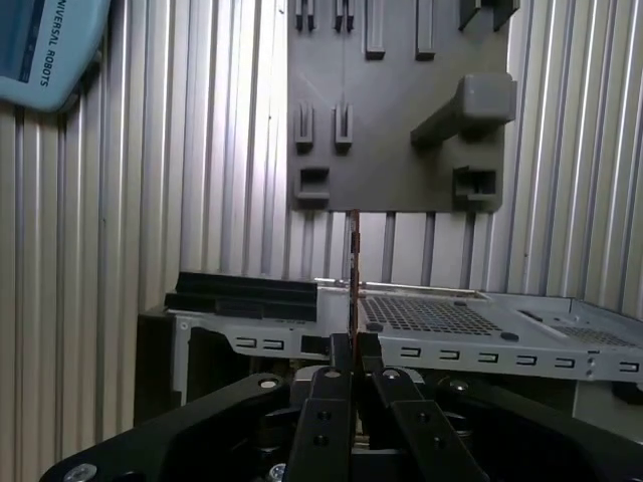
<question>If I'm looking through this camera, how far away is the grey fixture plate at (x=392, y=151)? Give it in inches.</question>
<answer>approx. 14.7 inches</answer>
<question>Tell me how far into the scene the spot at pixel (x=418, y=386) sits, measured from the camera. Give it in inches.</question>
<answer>approx. 4.6 inches</answer>
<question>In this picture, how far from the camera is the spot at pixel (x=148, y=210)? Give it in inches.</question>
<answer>approx. 14.9 inches</answer>
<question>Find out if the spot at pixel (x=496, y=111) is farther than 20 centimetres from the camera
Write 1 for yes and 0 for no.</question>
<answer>1</answer>
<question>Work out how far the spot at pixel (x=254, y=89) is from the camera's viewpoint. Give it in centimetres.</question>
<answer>approx. 37.2 centimetres</answer>
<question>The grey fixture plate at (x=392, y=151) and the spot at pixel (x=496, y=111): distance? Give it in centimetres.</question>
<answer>approx. 14.1 centimetres</answer>
